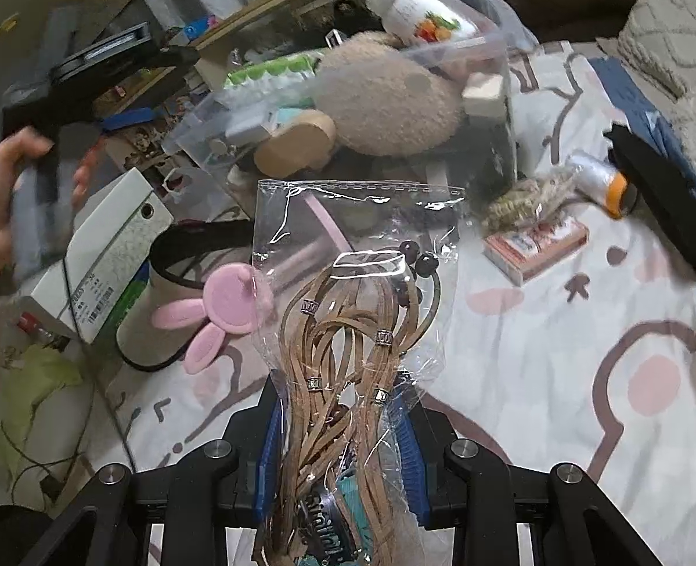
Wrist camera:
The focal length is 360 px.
what's the real distance the green-dotted tissue pack at [273, 71] to the surface at [451, 520]
A: 38.7 centimeters B: 22.8 centimeters C: 7.9 centimeters D: 13.4 centimeters
Answer: A
Is it more than 12 centimeters from the camera to the orange-capped spool at [598, 181]?
A: Yes B: No
Answer: A
what depth is the beige plush at [383, 100] at
A: 10.5 centimeters B: 17.0 centimeters C: 6.5 centimeters D: 27.4 centimeters
Answer: D
hey which is further back, the white box at [116, 251] or the green-dotted tissue pack at [273, 71]
A: the white box B: the green-dotted tissue pack
Answer: A
How far away does the surface at [558, 234] sit from the point where this was shot?
A: 28.0 centimeters B: 52.8 centimeters C: 99.3 centimeters
Answer: A
Kindly provide the distance between the orange-capped spool at [598, 181] and the card box at [534, 245].
A: 10.6 centimeters B: 6.8 centimeters
Answer: A
So which is further, the surface at [382, 18] or the surface at [451, 520]?
A: the surface at [382, 18] B: the surface at [451, 520]
Answer: A
Tell me how far it is between the cartoon bedspread at [598, 385] and the beige plush at [383, 100].
A: 14.7 centimeters B: 27.5 centimeters
Answer: B
